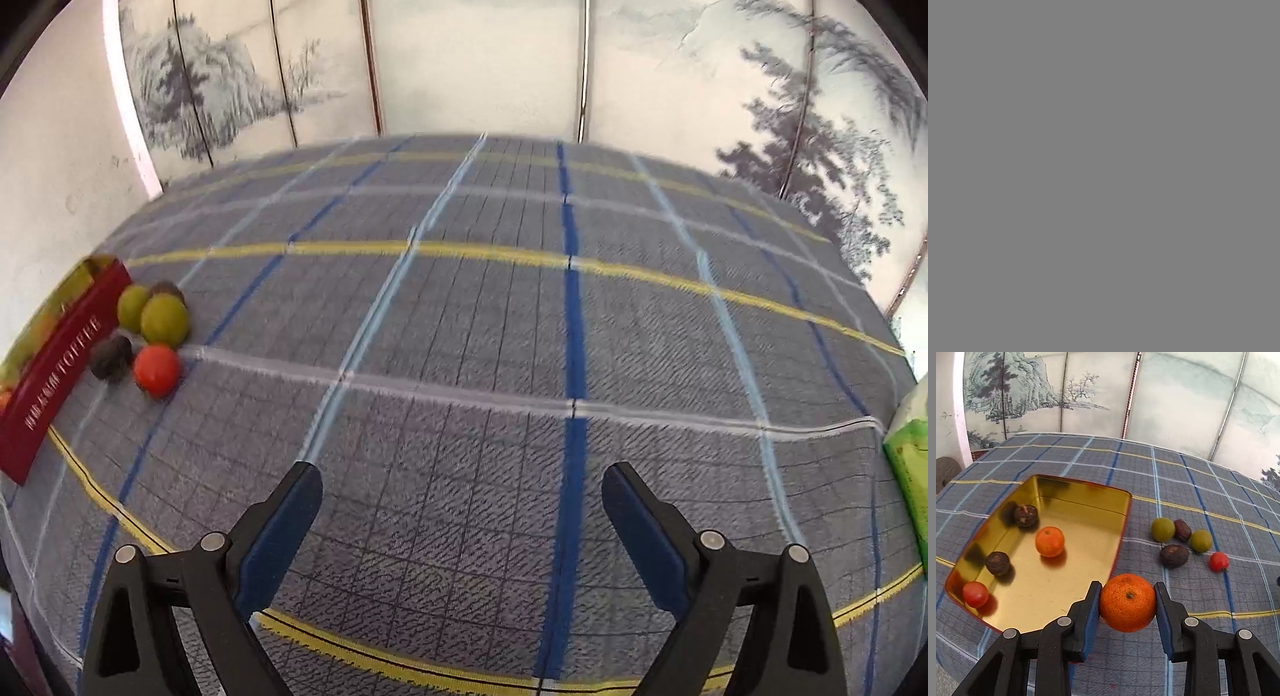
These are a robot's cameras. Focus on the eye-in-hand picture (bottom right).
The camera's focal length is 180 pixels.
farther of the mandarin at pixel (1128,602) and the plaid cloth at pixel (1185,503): plaid cloth
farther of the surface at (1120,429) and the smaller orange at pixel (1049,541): surface at (1120,429)
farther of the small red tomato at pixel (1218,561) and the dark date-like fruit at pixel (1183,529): dark date-like fruit
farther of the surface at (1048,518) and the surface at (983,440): surface at (983,440)
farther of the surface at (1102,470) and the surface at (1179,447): surface at (1179,447)
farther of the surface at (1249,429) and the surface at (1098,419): surface at (1098,419)
